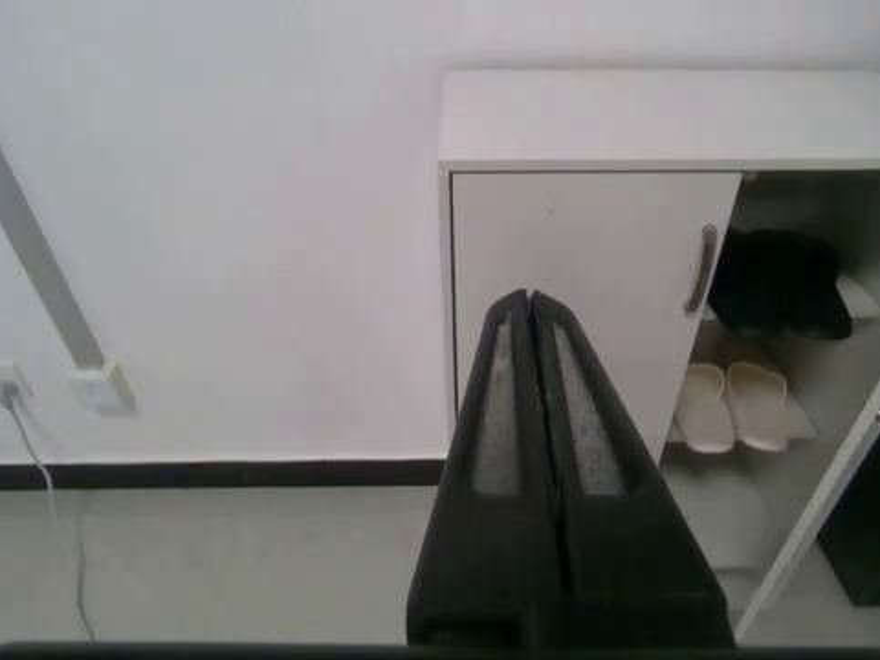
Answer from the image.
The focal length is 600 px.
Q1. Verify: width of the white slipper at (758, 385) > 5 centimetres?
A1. Yep.

